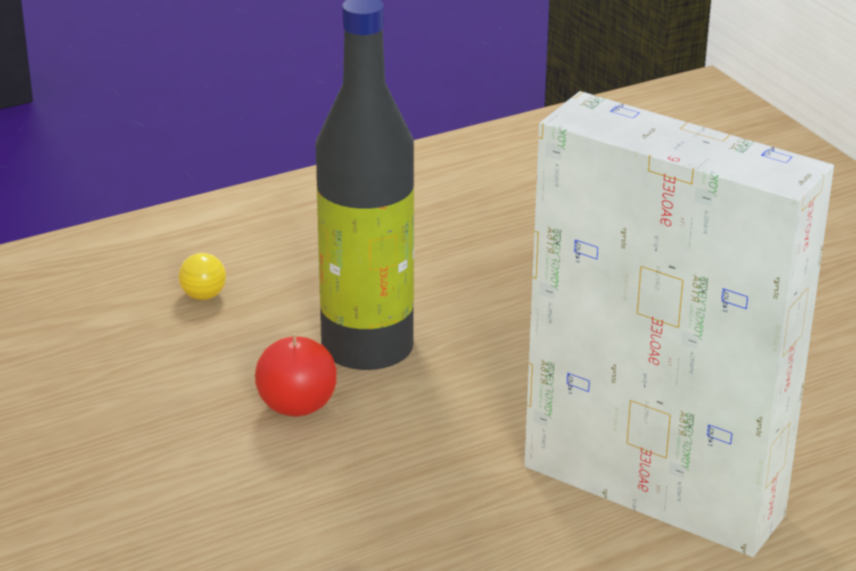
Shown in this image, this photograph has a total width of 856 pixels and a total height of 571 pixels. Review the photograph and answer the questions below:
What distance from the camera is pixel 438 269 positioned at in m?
1.664

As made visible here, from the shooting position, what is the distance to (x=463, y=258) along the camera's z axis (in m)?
1.680

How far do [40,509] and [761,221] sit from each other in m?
0.560

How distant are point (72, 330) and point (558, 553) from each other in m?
0.475

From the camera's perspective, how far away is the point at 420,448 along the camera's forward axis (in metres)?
1.450

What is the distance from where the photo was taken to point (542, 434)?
1404mm

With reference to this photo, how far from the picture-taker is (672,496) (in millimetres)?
1361

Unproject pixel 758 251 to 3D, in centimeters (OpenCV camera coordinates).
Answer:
(21.1, -2.2, 122.3)

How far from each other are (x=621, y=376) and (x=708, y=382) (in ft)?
0.226

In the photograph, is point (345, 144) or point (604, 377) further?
point (345, 144)

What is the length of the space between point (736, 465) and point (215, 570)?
1.209 feet

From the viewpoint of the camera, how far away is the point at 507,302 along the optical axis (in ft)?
5.315

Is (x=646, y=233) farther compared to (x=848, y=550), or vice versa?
(x=848, y=550)

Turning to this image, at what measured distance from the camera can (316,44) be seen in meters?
3.592

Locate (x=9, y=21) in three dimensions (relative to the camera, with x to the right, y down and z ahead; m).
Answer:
(-0.719, -0.453, 3.283)

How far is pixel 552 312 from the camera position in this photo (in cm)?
134.5

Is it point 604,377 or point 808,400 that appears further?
point 808,400
